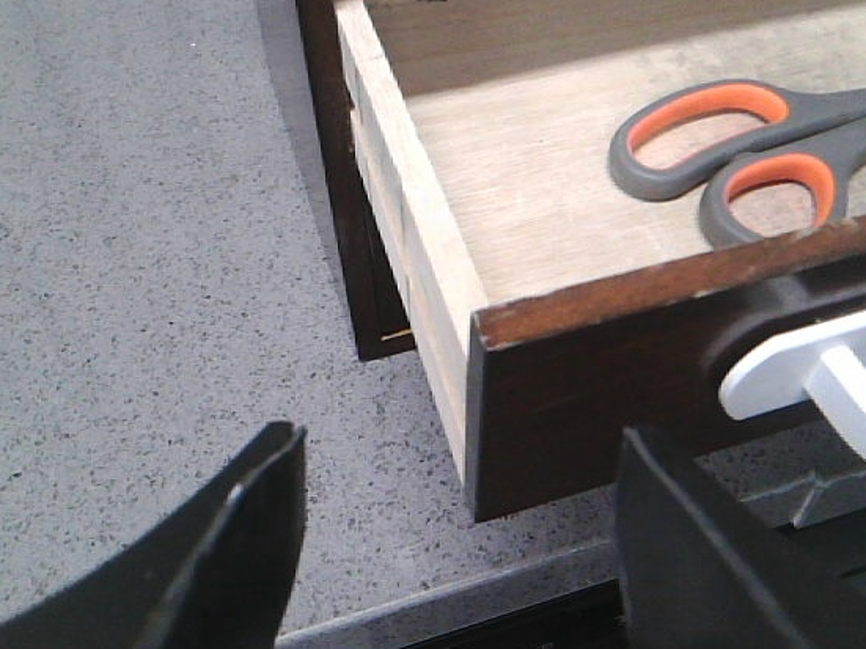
Suppose the scissors at (816, 140) and a cup placed at the exact middle of the image trade positions. Which way does the cup travel, left or right?
right
To drag the scissors at (816, 140) toward the centre of the photo, which way should it be pulled, right or left?
left
